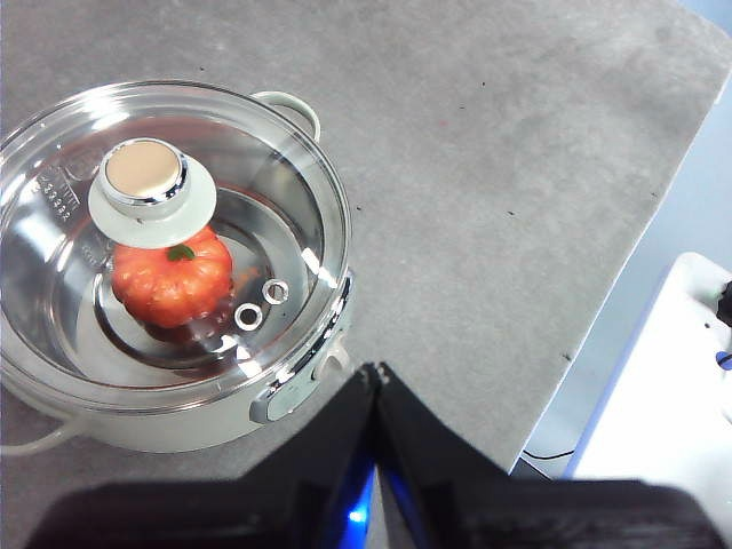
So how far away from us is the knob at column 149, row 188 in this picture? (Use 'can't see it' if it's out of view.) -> 28.6 centimetres
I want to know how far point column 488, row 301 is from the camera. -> 50.6 centimetres
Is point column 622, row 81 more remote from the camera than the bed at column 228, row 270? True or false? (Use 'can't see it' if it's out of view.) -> can't see it
